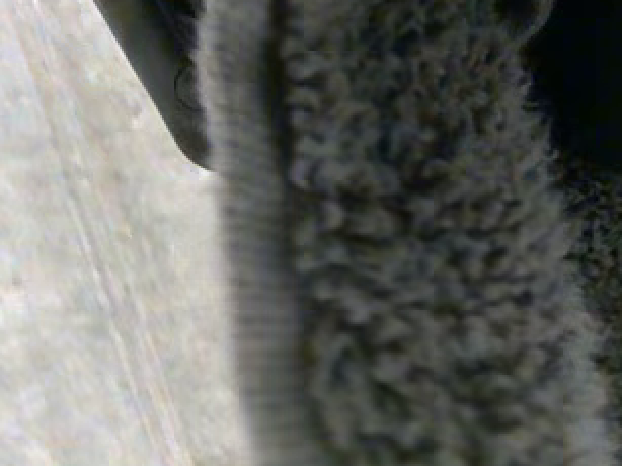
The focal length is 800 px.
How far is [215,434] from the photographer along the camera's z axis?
0.70 metres

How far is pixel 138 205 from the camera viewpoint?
685 mm

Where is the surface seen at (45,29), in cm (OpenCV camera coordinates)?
(-21.1, -16.5, 66.5)

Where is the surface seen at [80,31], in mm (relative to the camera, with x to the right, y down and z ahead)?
(-187, -167, 674)

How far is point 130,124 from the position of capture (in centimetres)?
68.5

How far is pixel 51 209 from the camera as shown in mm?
661

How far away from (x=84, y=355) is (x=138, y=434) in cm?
7.7

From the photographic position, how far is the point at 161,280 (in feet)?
2.26

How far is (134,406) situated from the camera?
67.7 cm

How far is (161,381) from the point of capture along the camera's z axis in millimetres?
685

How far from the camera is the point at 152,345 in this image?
0.68 meters

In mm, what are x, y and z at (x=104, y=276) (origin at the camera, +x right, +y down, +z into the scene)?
(-162, 33, 673)

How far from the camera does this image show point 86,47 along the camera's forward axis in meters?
0.68

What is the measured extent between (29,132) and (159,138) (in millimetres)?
99
